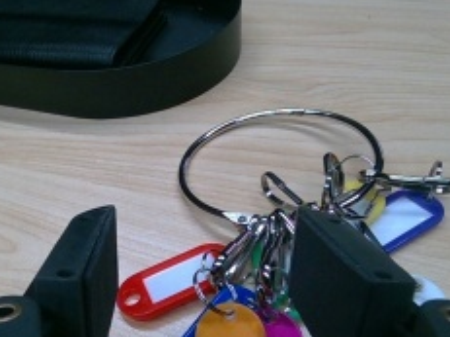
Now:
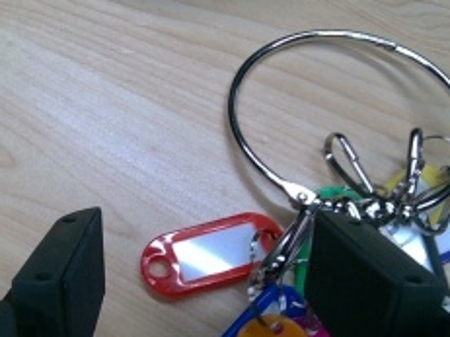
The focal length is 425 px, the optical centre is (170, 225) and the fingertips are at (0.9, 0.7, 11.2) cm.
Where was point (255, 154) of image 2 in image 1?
[205, 203]
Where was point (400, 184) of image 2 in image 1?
[323, 192]
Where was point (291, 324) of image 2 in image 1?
[242, 307]
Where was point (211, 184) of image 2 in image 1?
[171, 232]
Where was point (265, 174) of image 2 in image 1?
[213, 213]
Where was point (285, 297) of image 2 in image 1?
[236, 290]
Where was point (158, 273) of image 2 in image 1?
[132, 302]
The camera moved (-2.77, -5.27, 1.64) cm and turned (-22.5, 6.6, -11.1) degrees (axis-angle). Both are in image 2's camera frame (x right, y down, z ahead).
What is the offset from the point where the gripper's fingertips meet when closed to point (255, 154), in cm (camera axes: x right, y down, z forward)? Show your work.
Same point in image 1: (205, 203)
Lens distortion: small
Without the rotation = (205, 203) rotated by (22.5, -6.6, 11.1) degrees = (178, 27)
Shift in y = 27 - 154 = -127 px
Pixels from centre = 27 - 225 = -198 px
Depth = (focal length * move down - pixels from centre * move ahead) / shift = (425 * (-5.27) - (-198) * 1.64) / (-127) = (-2239.75 - (-324.72)) / (-127) = -1915.03 / (-127) = 15.1 cm
Right of the camera = (x - centre x) * depth / focal length = (255 - 170) * 15.1 / 425 = 3.0 cm
Down from the camera = (y - centre y) * depth / focal length = (154 - 225) * 15.1 / 425 = -2.5 cm
Offset = (right, down, depth) - fingertips = (3.0, -2.5, 15.1) - (0.9, 0.7, 11.2) = (2.1, -3.2, 3.9) cm
Between the fingers? no
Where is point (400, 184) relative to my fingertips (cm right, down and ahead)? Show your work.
Same point in image 1: (323, 192)
Lens distortion: small
Without the rotation = (323, 192) rotated by (22.5, -6.6, 11.1) degrees = (302, 44)
Shift in y = 44 - 184 = -140 px
Pixels from centre = 44 - 225 = -181 px
Depth = (focal length * move down - pixels from centre * move ahead) / shift = (425 * (-5.27) - (-181) * 1.64) / (-140) = (-2239.75 - (-296.84)) / (-140) = -1942.91 / (-140) = 13.9 cm
Right of the camera = (x - centre x) * depth / focal length = (400 - 170) * 13.9 / 425 = 7.5 cm
Down from the camera = (y - centre y) * depth / focal length = (184 - 225) * 13.9 / 425 = -1.3 cm
Offset = (right, down, depth) - fingertips = (7.5, -1.3, 13.9) - (0.9, 0.7, 11.2) = (6.6, -2.0, 2.7) cm
Between the fingers? no
